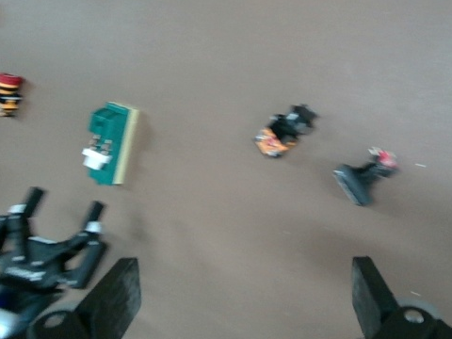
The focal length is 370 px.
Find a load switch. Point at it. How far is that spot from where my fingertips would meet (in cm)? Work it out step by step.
Where the fingertips would meet: at (245, 268), depth ≈ 16.4 cm
Load switch: at (109, 144), depth ≈ 53.0 cm
Ahead = object depth − fingertip depth = 53.0 − 16.4 = 36.6 cm
Right of the fingertips ≈ -22.3 cm
Down from the fingertips ≈ -4.8 cm
Straight-line distance = √(ahead² + right² + down²) = √(36.6² + (-22.3)² + (-4.8)²) = 43.1 cm
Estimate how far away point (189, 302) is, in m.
0.53
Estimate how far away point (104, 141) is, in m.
0.53
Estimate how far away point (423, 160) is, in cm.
41.0
